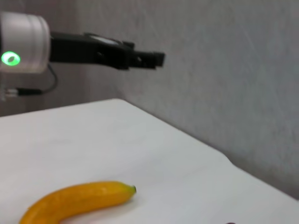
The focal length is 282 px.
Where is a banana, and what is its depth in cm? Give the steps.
Position in the image: (77, 200)
Opposite edges: (71, 186), (80, 214)
Apparent size = sqrt((80 - 71)^2 + (214 - 186)^2) = 29 px
Actual size: about 4.2 cm
Depth = focal length * actual size / apparent size = 282 * 4.2 / 29 = 40.8 cm
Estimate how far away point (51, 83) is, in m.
1.26
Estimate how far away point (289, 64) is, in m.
0.53
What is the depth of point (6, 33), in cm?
25.3
